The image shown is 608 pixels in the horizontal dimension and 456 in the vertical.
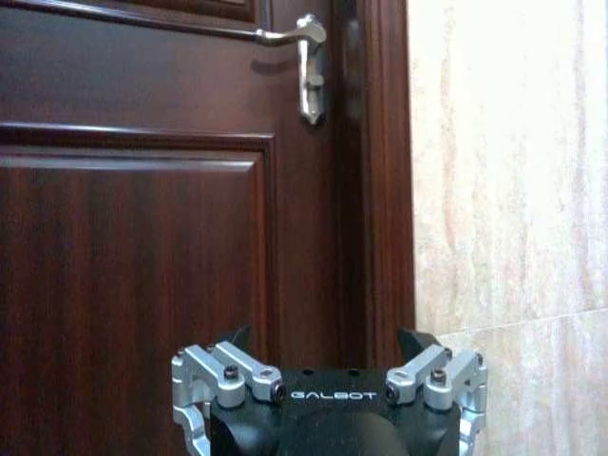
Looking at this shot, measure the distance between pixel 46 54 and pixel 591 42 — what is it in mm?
1000

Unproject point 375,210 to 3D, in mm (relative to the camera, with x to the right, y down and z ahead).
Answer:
(108, -25, 483)

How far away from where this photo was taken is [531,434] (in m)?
0.57

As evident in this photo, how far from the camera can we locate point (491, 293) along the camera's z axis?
0.55 m

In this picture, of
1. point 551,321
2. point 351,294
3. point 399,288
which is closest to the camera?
point 399,288

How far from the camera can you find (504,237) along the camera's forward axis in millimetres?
561

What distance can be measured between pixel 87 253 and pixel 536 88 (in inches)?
32.53

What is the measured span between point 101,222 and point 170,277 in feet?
0.40

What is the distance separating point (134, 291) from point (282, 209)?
0.26 m

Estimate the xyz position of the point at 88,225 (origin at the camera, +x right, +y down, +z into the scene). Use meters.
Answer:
(-0.339, -0.007, 0.474)

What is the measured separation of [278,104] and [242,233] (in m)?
0.19

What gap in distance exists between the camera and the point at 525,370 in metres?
0.57

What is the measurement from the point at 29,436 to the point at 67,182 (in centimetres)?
28.8

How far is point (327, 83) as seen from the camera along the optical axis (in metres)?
0.57

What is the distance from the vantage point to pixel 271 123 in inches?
21.75

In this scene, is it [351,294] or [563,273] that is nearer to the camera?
[351,294]

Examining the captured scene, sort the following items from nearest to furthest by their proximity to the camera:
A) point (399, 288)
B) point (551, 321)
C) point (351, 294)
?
point (399, 288)
point (351, 294)
point (551, 321)

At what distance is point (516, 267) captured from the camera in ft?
1.86

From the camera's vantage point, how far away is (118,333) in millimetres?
487

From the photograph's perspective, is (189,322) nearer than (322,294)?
Yes

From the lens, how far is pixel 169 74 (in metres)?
0.51

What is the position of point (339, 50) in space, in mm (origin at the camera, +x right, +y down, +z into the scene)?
(59, -246, 554)

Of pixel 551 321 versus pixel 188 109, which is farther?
pixel 551 321
